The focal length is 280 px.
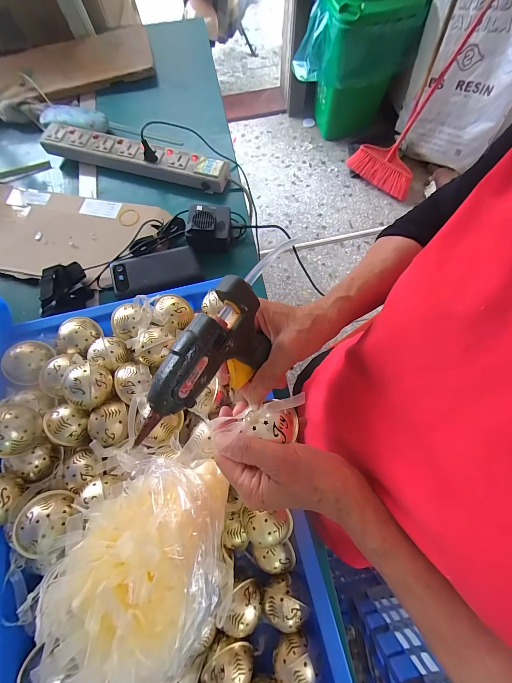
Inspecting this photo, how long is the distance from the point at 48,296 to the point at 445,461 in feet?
1.74

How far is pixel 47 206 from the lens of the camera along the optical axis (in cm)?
55.8

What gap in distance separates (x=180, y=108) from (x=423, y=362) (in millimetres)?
809

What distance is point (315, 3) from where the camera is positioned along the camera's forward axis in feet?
3.63

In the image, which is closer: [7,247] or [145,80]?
[7,247]

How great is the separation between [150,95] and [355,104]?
3.999 ft

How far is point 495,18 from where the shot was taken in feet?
3.21

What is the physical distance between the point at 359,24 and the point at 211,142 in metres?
1.03

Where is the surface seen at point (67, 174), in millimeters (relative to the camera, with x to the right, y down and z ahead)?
(-422, -374, 638)

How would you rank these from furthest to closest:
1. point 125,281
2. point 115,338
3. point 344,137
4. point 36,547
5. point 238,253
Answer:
point 344,137, point 238,253, point 125,281, point 115,338, point 36,547

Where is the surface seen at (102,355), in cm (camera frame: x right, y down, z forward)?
(-20.2, 1.9, 37.5)

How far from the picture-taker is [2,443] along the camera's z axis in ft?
1.01

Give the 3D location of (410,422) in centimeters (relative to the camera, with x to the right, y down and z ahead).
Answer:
(10.5, 5.5, 19.2)

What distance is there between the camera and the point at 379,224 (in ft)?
4.67

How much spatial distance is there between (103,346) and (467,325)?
0.39 meters

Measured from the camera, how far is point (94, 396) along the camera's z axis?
336 mm

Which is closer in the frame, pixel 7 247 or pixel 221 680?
pixel 221 680

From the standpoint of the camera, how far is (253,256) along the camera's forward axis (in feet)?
1.79

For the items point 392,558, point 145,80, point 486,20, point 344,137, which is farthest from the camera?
point 344,137

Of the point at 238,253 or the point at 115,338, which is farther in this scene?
the point at 238,253

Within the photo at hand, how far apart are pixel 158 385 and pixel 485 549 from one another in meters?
0.20

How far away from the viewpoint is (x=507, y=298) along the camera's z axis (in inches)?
5.87

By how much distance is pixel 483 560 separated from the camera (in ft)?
0.49
